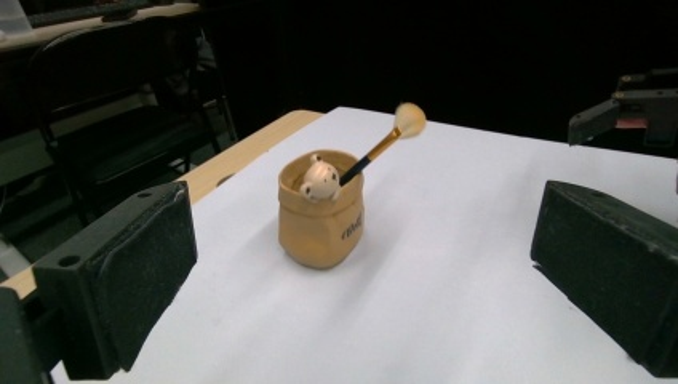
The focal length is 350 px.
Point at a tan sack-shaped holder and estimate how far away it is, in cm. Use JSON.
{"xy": [320, 224], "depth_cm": 28.2}
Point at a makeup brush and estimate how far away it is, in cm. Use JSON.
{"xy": [410, 117], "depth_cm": 25.4}
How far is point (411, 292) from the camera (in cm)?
28.7
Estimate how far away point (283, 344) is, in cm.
25.4
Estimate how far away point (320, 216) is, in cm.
27.8
